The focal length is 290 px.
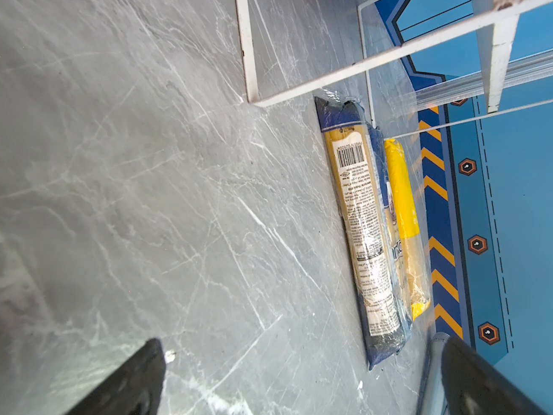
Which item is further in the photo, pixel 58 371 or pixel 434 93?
pixel 434 93

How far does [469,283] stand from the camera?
2.286 feet

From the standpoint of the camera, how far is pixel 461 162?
0.738 m

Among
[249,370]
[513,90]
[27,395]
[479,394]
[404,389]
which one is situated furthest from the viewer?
[513,90]

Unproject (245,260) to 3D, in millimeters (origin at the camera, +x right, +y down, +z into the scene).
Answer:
(-20, 32, 194)

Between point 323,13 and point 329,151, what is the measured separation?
162mm

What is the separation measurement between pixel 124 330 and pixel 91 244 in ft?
0.125

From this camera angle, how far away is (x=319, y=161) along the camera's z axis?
0.283 metres

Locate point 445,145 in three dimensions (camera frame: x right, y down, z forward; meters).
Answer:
(0.488, -0.168, 0.769)

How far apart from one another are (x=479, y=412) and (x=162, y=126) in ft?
0.553

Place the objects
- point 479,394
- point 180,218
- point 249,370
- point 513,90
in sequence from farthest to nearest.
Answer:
point 513,90
point 249,370
point 180,218
point 479,394

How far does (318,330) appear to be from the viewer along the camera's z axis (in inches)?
10.12

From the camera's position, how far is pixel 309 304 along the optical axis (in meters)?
0.249

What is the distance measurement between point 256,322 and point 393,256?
204mm

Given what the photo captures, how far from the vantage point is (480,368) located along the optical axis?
0.247 ft

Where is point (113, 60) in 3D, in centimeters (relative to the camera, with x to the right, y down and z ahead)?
(-7.6, -6.5, 13.9)

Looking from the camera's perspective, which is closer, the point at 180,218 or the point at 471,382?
the point at 471,382

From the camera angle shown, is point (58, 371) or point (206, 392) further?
point (206, 392)

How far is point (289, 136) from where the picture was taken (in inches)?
9.71

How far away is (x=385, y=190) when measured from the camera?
1.155ft

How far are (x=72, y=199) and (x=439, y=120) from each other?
908 mm

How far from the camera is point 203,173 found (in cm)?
17.4

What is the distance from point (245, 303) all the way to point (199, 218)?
61 mm
